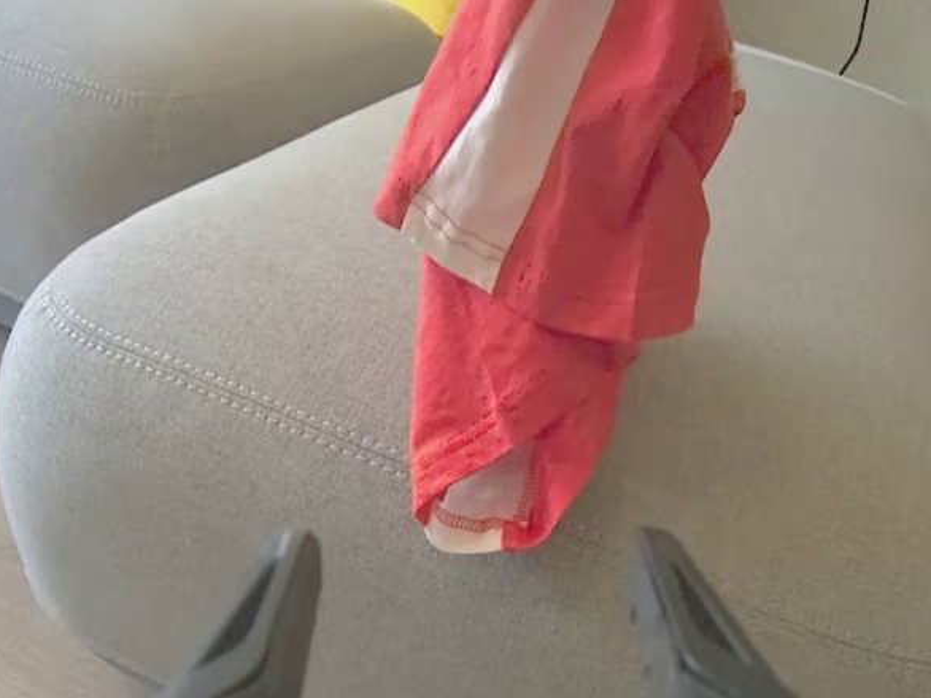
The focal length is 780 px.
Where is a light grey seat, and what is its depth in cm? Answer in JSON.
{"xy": [207, 358], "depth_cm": 36.7}
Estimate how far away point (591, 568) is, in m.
0.33
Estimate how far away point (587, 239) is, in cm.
25.9
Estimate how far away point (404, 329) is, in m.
0.38
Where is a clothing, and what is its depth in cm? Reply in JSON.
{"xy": [567, 131], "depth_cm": 24.4}
